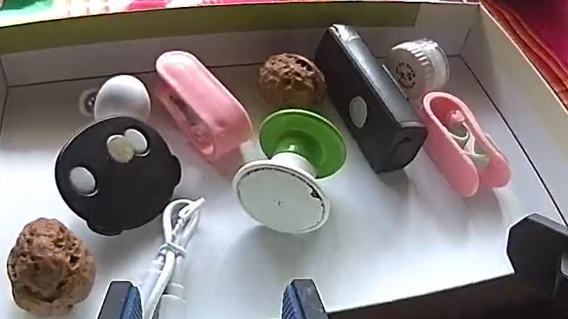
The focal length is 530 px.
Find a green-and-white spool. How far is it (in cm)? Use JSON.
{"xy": [290, 170], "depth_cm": 17.0}
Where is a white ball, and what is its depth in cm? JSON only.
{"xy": [121, 97], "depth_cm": 20.3}
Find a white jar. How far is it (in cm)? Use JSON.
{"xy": [418, 64], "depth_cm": 22.0}
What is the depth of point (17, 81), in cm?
23.7
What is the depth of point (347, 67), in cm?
21.8
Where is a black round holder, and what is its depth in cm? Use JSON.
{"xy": [117, 176], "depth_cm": 18.3}
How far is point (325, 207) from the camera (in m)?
0.17
